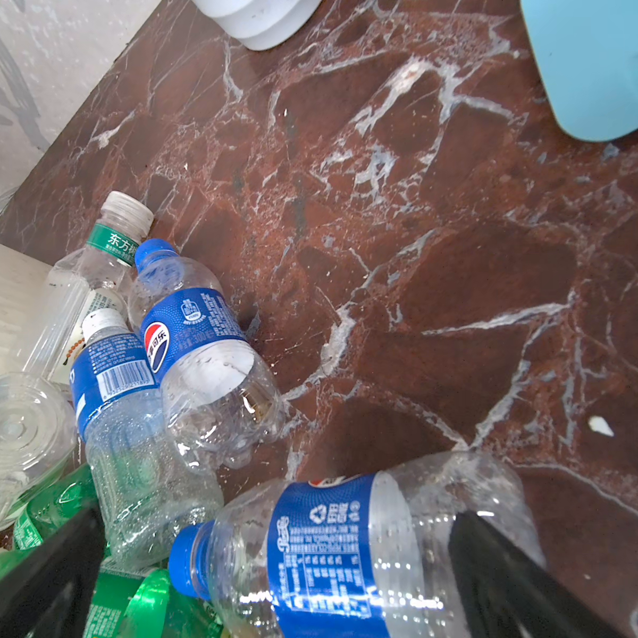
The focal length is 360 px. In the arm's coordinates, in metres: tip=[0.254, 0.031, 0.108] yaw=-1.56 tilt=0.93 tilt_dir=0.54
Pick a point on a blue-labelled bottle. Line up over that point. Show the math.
Blue-labelled bottle: at (331, 546)
Where the gripper would land: (338, 502)
Error right in the image ~ -0.001 m
Error up in the image ~ -0.012 m
Image right, in the arm's axes = (cos(yaw), sin(yaw)) = (cos(-1.56), sin(-1.56)) = (0.011, -1.000)
Image up, in the arm's axes = (-sin(yaw), cos(yaw)) = (1.000, 0.011)
Move = error right * image right + error up * image up = -0.001 * (0.011, -1.000) + (-0.012) * (1.000, 0.011) = (-0.012, 0.001) m
New position = tip + move = (0.254, 0.031) + (-0.012, 0.001) = (0.242, 0.032) m
Length of the move = sqrt((-0.012)**2 + 0.001**2) = 0.012 m
Lined up to begin with (within 0.02 m)? 0.012 < 0.02, so yes
